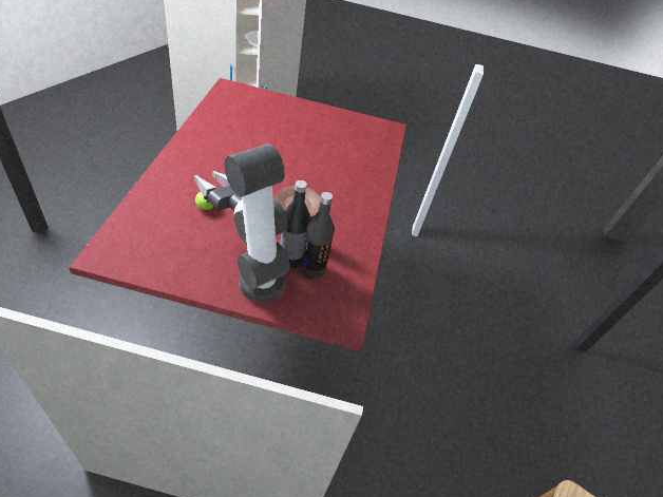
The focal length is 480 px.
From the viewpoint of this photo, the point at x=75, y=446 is 5.3 ft away.
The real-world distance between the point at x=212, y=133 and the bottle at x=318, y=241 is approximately 2.6 ft.
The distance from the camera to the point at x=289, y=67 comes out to 9.1 ft.
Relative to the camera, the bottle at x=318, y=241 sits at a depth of 4.3 ft.
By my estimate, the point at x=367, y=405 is 7.1 ft from the camera.
